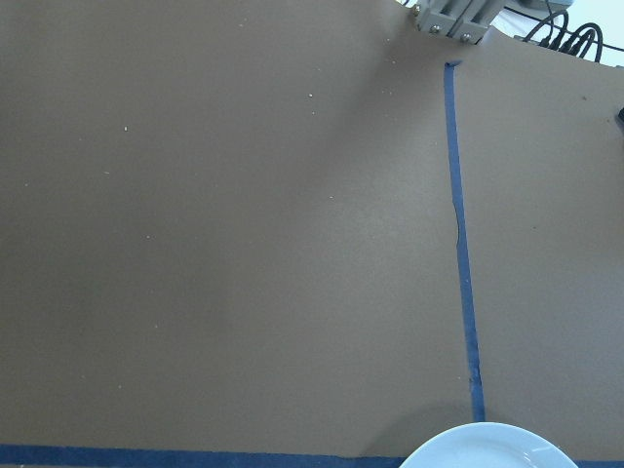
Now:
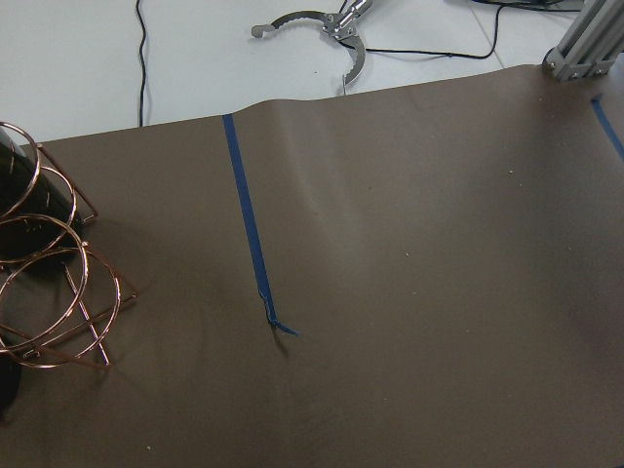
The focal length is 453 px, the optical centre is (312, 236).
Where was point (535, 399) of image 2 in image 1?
[191, 339]
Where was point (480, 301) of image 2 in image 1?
[188, 210]
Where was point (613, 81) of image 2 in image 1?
[483, 55]
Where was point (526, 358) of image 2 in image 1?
[207, 290]
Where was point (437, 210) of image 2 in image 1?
[197, 98]
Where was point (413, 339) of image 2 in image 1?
[74, 221]
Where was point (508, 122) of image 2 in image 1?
[339, 46]
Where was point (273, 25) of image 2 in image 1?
out of view
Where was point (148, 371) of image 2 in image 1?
out of view
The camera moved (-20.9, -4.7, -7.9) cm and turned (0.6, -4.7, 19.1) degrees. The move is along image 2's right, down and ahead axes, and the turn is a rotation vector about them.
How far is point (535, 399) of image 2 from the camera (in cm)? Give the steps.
In image 1: (191, 339)
Lens distortion: small
Without the rotation = (191, 339) rotated by (-0.6, 4.7, -19.1) degrees = (269, 370)
Shift in x = 269 - 535 = -266 px
Pixels from centre = 269 - 312 = -43 px
Depth = (focal length * move right - pixels from centre * move ahead) / shift = (453 * (-20.9) - (-43) * (-7.9)) / (-266) = (-9467.7 - 339.7) / (-266) = -9807.4 / (-266) = 36.9 cm
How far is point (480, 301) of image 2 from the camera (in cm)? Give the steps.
In image 1: (188, 210)
Lens distortion: small
Without the rotation = (188, 210) rotated by (-0.6, 4.7, -19.1) degrees = (226, 250)
Shift in x = 226 - 480 = -254 px
Pixels from centre = 226 - 312 = -86 px
Depth = (focal length * move right - pixels from centre * move ahead) / shift = (453 * (-20.9) - (-86) * (-7.9)) / (-254) = (-9467.7 - 679.4) / (-254) = -10147.1 / (-254) = 39.9 cm
